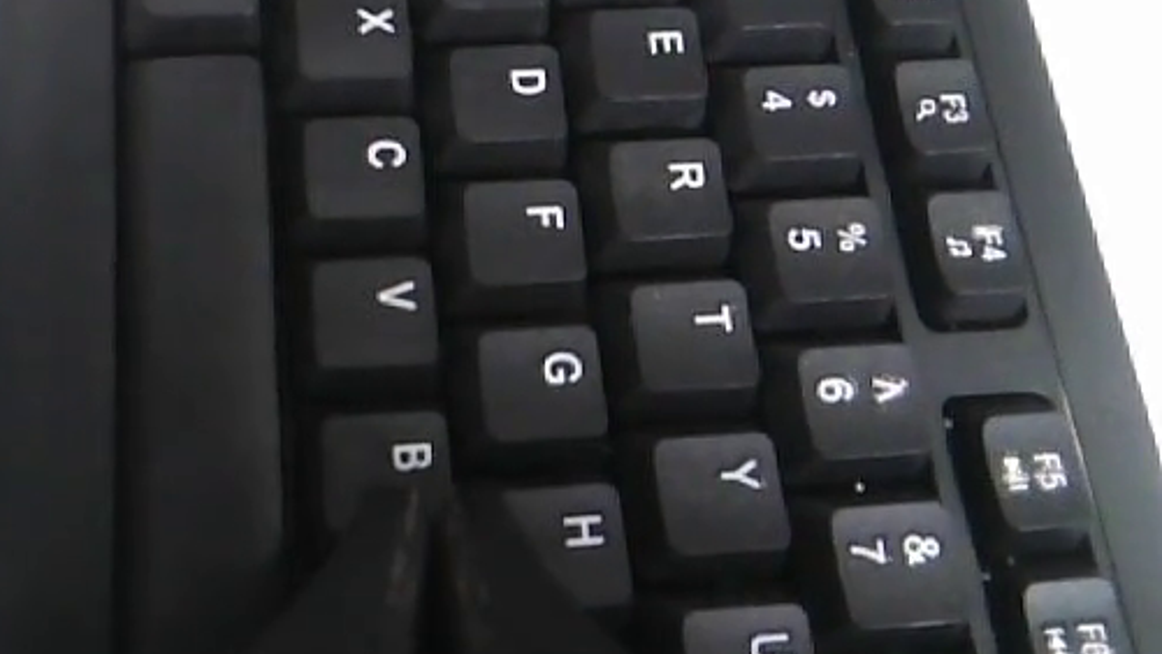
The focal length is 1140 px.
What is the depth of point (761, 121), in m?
0.146
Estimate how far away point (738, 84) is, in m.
0.148
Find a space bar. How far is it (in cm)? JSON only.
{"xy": [200, 402], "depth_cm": 12.9}
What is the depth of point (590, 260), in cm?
14.1
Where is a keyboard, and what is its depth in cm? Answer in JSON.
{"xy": [567, 168], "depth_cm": 14.5}
